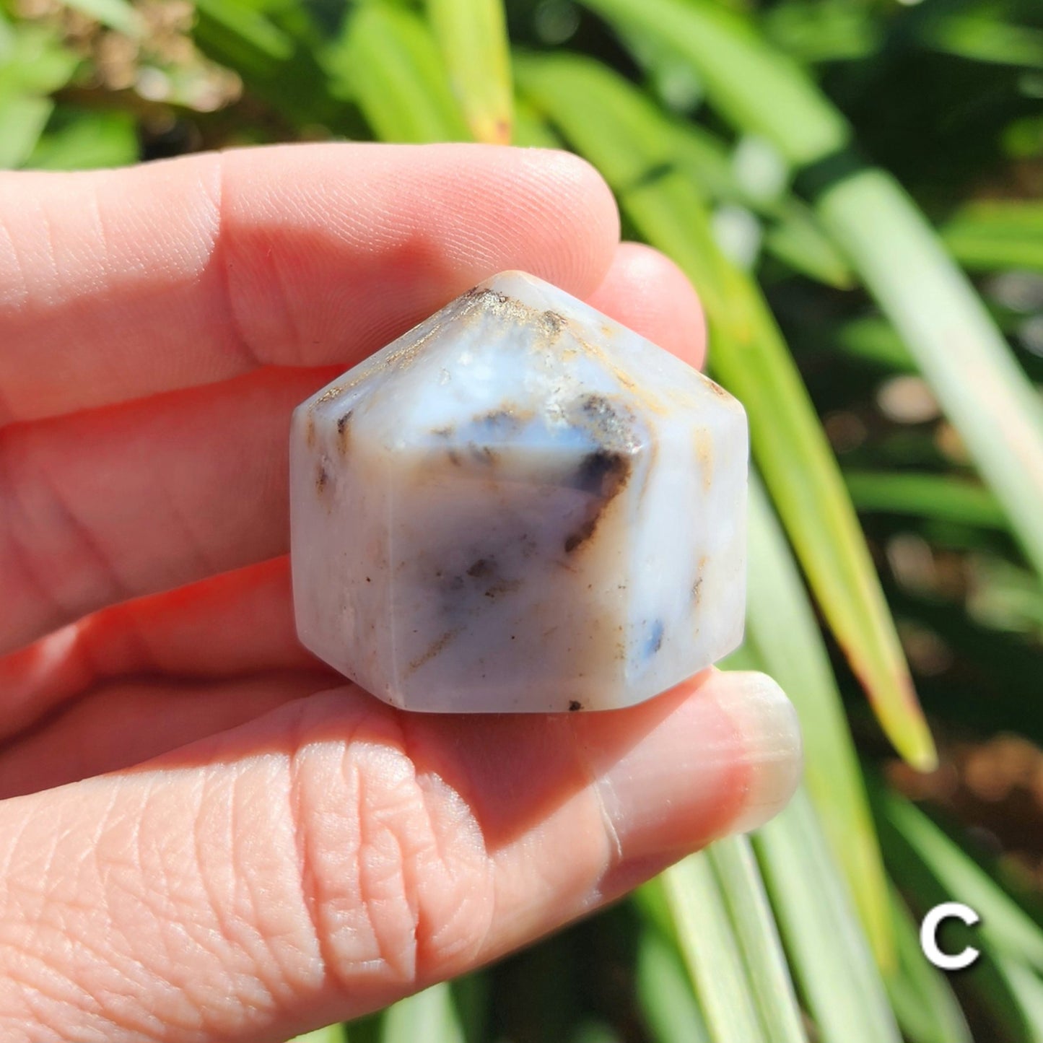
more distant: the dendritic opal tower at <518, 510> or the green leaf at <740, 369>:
The green leaf.
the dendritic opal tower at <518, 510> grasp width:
4cm.
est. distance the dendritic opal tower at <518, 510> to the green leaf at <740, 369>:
6cm.
